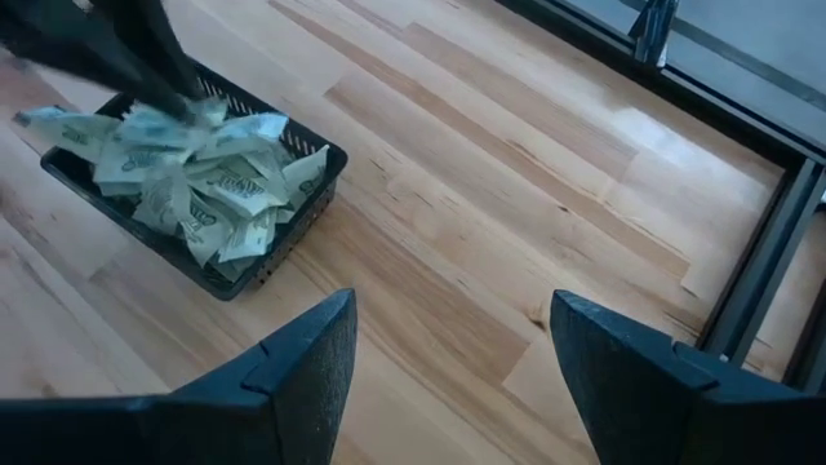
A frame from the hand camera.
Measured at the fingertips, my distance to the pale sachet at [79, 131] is 271 millimetres.
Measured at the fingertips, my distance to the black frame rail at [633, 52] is 342 millimetres.
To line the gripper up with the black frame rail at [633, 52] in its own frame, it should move 168 millimetres right and 75 millimetres up.
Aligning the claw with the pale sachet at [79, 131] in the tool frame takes 218 millimetres left and 25 millimetres up.
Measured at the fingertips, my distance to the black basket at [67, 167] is 278 millimetres.
